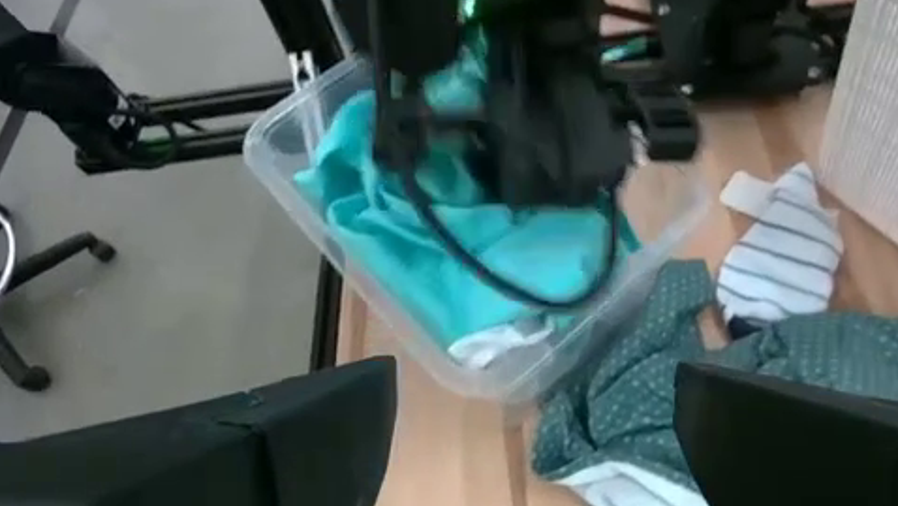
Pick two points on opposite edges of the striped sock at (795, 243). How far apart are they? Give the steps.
True size ≈ 7.6 cm
Opposite edges: (735, 243), (842, 243)
Size in the image = 842 − 735 = 107 px
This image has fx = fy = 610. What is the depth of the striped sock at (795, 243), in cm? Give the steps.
Depth = focal length × true size ÷ size in the image = 610 × 7.6 ÷ 107 = 43.3 cm
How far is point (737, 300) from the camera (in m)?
0.446
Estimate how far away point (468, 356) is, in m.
0.335
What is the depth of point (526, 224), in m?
0.338
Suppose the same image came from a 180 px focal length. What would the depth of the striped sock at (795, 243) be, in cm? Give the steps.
Depth = focal length × true size ÷ size in the image = 180 × 7.6 ÷ 107 = 12.8 cm
